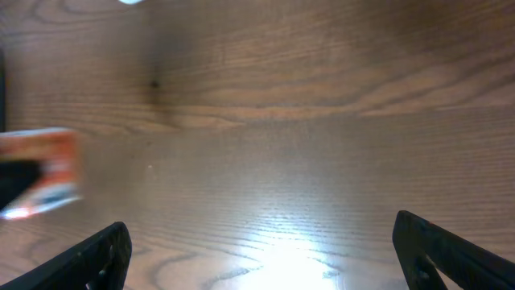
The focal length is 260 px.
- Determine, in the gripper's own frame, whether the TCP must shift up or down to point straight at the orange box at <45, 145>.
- Down
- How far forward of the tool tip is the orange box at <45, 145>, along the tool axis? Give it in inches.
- Approximately 5.5 inches
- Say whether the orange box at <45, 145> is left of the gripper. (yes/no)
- Yes
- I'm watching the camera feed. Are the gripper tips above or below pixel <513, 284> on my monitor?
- Above
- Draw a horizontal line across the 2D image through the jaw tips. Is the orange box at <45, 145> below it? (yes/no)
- No
